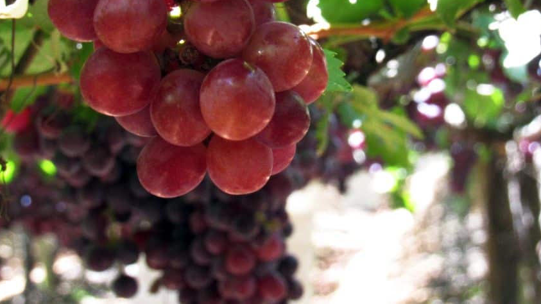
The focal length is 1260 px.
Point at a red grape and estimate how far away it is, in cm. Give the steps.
Pixel: (237, 99)
Endpoints: (230, 59), (242, 139)
Apparent span = √((242 − 230)² + (139 − 59)²) = 81 px
Physical span ≈ 2.6 cm
Distance from the camera = focal length × physical span / apparent span = 1260 × 2.6 / 81 = 40.4 cm
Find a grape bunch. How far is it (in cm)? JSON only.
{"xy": [212, 5], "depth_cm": 41.5}
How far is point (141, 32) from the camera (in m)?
0.41
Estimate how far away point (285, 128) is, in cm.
42.6
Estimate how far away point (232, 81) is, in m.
0.40
